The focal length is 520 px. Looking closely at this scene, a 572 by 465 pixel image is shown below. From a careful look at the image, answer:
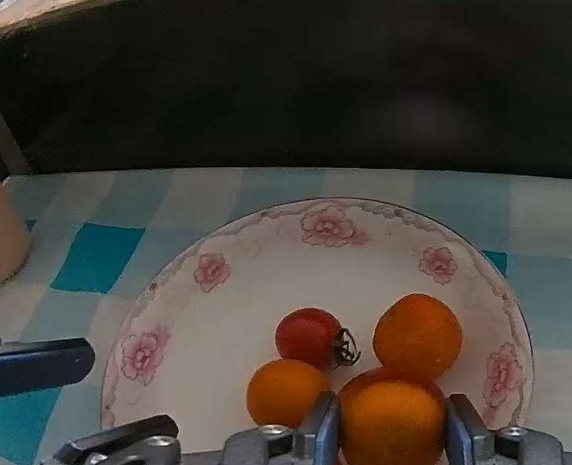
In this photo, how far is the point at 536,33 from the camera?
0.691 ft

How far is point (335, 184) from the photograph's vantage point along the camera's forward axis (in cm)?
31.0

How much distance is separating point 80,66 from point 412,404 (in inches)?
11.28

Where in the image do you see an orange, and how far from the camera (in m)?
(391, 429), 0.163 m

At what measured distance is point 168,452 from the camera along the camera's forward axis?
8.7cm

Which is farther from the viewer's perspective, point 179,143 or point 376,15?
point 179,143

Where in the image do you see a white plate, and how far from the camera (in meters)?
(221, 282), 0.263 meters

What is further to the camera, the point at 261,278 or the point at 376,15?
the point at 261,278

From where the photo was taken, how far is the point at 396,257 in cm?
24.6

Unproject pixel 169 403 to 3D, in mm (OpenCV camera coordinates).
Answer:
(-56, 76, 226)

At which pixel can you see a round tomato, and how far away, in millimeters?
[308, 335], 213 millimeters

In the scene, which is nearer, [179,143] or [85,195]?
[179,143]

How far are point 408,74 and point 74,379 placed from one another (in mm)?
210

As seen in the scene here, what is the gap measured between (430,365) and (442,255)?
6.0 cm

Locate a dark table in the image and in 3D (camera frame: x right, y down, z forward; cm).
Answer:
(429, 80), at (7.0, -7.9, 25.2)

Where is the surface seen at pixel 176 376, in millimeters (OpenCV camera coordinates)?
(-53, 66, 235)

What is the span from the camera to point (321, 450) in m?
0.099

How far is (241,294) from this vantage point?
260mm

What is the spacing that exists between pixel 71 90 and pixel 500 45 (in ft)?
0.901

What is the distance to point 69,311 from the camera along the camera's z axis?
0.299m

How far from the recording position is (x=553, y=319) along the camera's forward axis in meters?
0.218
